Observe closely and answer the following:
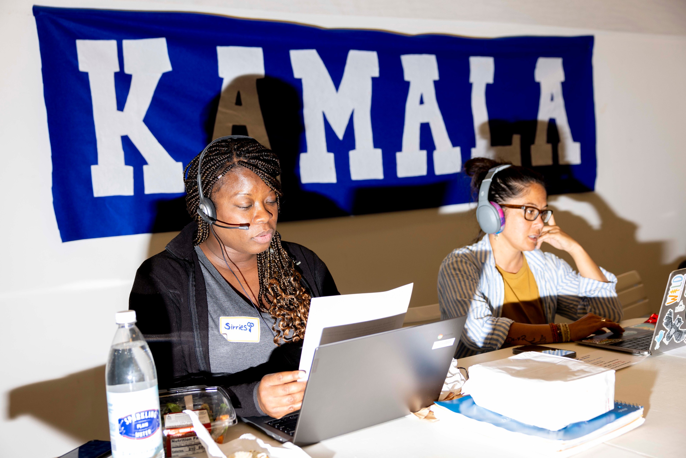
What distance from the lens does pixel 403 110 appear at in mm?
2811

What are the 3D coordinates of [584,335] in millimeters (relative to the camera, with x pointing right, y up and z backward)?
(793, -348, -1735)

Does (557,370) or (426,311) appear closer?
(557,370)

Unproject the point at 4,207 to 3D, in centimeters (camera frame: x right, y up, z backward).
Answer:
(-130, 8, -202)

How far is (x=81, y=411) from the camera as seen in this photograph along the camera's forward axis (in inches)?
86.0

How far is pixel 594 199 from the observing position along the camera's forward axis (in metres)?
3.55

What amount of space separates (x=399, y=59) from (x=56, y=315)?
2.02 metres

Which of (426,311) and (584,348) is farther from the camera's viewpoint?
(426,311)

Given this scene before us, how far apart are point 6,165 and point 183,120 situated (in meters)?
0.70

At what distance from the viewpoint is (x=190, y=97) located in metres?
2.32

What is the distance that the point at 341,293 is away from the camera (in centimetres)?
277

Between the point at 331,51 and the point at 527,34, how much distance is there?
1381mm

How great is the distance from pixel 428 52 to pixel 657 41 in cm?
204

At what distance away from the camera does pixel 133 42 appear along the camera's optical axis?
2209 mm

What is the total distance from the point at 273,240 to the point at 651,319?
1410mm

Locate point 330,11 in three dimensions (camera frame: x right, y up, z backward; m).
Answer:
(-0.06, 1.08, -2.64)

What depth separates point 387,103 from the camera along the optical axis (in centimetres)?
277

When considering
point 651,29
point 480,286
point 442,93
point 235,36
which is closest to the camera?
point 480,286

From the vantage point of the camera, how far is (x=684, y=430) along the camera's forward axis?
103cm

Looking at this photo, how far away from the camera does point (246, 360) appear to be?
1.49m

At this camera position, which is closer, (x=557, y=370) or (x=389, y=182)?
(x=557, y=370)

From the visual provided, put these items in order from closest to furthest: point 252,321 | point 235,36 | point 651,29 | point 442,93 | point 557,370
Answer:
point 557,370
point 252,321
point 235,36
point 442,93
point 651,29

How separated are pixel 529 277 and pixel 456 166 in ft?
3.14
